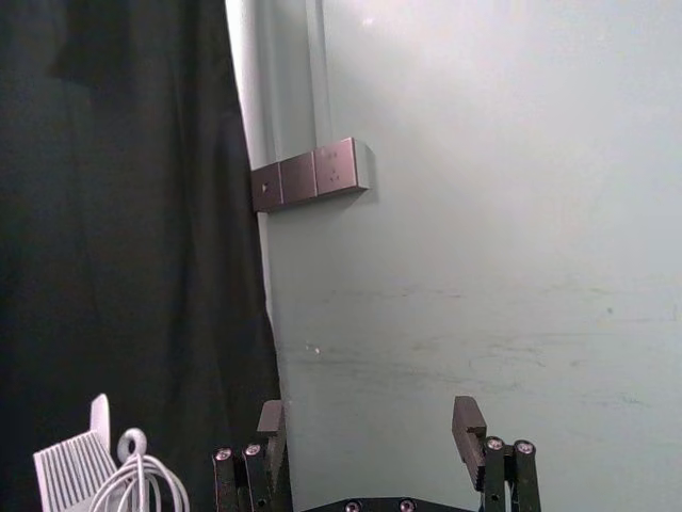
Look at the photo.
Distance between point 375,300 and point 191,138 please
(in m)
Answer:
0.459 m
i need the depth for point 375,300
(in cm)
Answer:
74.4 cm
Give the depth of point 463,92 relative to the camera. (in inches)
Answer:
24.7 in
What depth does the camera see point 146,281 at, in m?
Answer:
0.726 m
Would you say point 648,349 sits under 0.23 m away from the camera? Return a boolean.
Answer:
false
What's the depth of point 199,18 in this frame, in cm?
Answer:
82.4 cm
